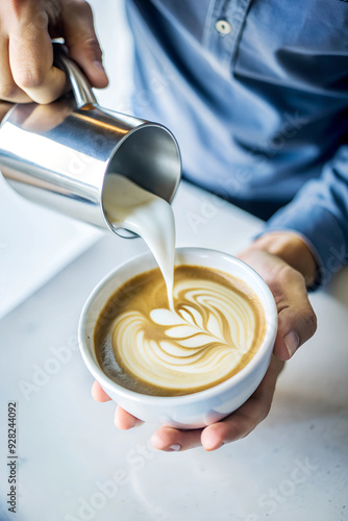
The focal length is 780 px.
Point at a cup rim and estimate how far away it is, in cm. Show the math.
Pixel: (199, 393)
Endpoints: (80, 351), (276, 314)
Span in the image = √((276 - 80)² + (351 - 314)²) = 199 px
Actual span ≈ 11.4 cm
Depth = focal length · actual span / span in the image = 780 · 11.4 / 199 = 44.7 cm
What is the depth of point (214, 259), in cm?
52.7
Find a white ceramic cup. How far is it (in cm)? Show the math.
Pixel: (199, 400)
Endpoints: (82, 313), (264, 375)
Span in the image = √((264 - 82)² + (375 - 313)²) = 192 px
Actual span ≈ 11.1 cm
Depth = focal length · actual span / span in the image = 780 · 11.1 / 192 = 45.1 cm
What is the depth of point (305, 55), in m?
0.61
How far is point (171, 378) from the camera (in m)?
0.47
